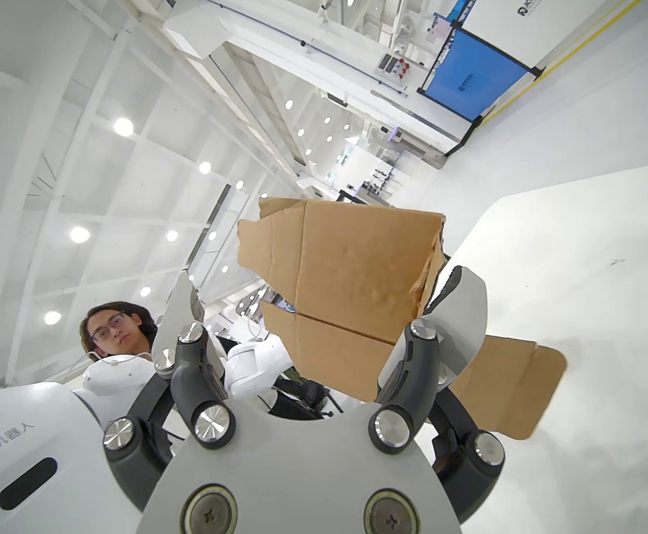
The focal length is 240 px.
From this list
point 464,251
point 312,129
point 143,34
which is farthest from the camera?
point 312,129

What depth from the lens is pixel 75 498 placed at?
0.893 feet

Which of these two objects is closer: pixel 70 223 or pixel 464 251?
pixel 464 251

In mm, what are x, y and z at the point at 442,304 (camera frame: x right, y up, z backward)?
(52, -16, -91)

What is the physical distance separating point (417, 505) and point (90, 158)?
3926 millimetres

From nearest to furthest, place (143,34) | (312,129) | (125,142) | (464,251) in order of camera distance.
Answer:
(464,251)
(143,34)
(125,142)
(312,129)

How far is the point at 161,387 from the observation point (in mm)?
82

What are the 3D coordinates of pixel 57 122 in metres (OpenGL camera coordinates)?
(-2.508, 1.444, -2.333)

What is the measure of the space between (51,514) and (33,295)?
400.4cm

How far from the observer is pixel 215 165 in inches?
175.78

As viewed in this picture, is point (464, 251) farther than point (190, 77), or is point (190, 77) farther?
point (190, 77)

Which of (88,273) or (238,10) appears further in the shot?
(88,273)

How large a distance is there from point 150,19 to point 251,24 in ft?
3.696

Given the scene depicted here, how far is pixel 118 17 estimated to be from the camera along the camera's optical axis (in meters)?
2.291

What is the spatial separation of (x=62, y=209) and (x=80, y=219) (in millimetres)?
249

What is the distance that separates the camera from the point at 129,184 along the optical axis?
332.2 centimetres

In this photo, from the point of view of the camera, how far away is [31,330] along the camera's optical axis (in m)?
2.991

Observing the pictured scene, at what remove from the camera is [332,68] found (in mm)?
3180

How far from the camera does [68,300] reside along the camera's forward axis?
3.296 metres

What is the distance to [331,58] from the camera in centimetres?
314.9

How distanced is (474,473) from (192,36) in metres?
3.824

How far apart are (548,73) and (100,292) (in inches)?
249.20

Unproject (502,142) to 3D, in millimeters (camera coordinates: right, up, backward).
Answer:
(2133, 1310, -2450)
